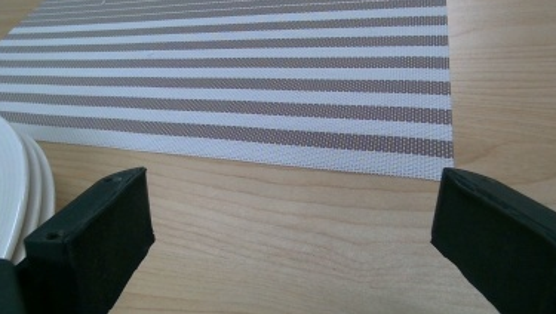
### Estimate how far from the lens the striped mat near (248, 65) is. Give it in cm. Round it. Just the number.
24

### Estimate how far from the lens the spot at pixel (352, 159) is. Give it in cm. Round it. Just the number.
18

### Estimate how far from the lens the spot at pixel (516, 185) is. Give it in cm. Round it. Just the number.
16

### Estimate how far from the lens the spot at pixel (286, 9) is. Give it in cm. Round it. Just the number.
28

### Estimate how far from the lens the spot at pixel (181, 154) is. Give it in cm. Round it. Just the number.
21

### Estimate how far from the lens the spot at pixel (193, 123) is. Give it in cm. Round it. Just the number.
22

